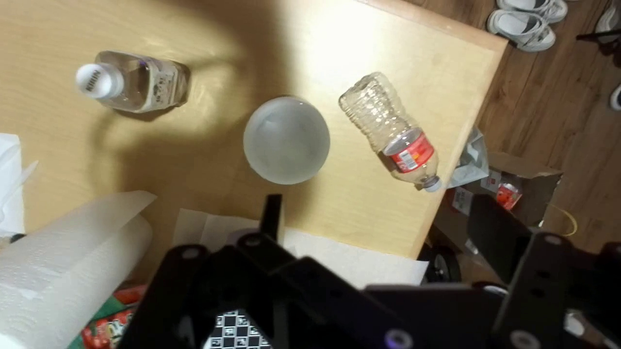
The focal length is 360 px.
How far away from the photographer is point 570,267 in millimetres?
102

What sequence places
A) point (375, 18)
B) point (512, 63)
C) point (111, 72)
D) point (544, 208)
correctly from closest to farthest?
point (111, 72)
point (375, 18)
point (544, 208)
point (512, 63)

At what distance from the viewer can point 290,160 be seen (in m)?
0.35

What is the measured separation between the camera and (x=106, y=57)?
34.0cm

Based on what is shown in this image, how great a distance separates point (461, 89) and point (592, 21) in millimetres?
1184

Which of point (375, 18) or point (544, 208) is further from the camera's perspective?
point (544, 208)

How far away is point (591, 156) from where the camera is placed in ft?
4.74

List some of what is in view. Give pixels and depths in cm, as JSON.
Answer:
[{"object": "red label", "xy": [412, 154], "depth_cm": 53.2}, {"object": "tall canister", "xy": [286, 141], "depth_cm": 34.0}, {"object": "tabletop", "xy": [456, 72], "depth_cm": 54.8}]

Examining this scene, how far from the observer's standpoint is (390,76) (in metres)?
0.54

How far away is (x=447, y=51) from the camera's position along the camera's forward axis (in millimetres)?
539

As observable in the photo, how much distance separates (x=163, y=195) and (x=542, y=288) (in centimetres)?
55.7

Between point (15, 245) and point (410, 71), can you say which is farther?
point (410, 71)

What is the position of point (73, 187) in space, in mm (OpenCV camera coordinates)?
(-369, 19, 548)

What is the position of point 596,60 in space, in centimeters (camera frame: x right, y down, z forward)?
(107.7, -43.6, 135.0)

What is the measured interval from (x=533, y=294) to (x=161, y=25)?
54.9cm

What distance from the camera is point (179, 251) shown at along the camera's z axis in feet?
0.35

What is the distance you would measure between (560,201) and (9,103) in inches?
69.71

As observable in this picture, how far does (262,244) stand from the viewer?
115 mm
